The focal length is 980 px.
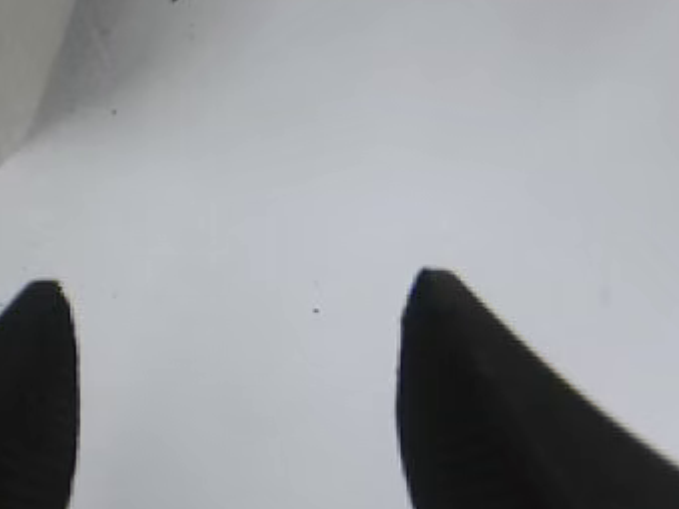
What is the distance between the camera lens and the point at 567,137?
21.1 cm

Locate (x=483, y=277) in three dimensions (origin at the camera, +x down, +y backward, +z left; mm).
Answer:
(5, -232, -33)

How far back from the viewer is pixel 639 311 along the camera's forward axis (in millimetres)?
227

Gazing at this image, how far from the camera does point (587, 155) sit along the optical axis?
212 millimetres

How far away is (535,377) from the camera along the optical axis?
96 mm

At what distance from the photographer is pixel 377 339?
0.248 meters

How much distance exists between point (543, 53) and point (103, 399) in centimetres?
15.7

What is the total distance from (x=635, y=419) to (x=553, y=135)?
7.3 centimetres

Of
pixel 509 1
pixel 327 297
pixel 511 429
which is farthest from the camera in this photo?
pixel 327 297

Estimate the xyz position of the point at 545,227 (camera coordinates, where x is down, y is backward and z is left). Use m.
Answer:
(-0.006, -0.222, -0.045)

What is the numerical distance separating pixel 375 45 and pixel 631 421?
0.107 metres

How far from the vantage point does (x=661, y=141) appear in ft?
0.680

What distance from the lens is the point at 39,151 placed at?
0.801 ft

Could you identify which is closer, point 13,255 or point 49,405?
point 49,405

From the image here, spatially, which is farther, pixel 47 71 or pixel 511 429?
pixel 47 71

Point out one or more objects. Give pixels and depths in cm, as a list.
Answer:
- table (235, 309): 25.4 cm

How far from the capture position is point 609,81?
0.203 metres
